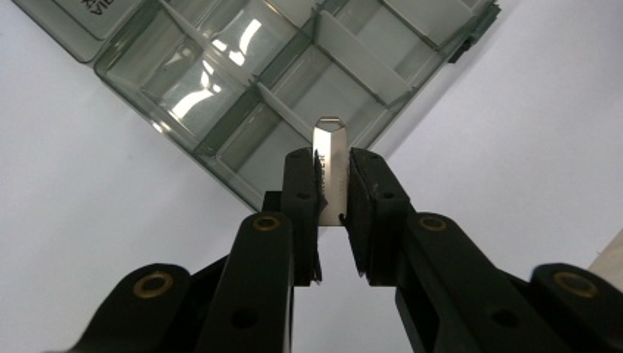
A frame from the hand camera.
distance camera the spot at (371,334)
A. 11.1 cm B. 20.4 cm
B
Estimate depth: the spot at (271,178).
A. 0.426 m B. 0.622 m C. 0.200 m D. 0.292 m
C
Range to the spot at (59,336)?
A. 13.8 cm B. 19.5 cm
B
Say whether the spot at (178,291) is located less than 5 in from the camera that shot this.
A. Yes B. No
A
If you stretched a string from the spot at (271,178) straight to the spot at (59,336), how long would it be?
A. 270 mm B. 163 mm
B
